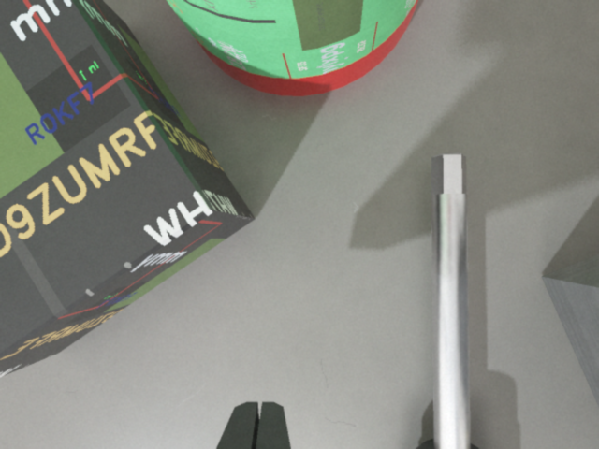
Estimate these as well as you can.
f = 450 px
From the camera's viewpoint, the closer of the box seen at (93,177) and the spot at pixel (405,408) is the box seen at (93,177).
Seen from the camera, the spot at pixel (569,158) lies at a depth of twelve centimetres.
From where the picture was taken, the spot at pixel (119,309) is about thirteen centimetres away.
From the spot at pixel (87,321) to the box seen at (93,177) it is four centimetres.
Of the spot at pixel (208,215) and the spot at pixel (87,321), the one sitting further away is the spot at pixel (87,321).
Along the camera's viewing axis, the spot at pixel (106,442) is thirteen centimetres out.
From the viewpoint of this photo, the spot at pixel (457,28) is twelve centimetres away.
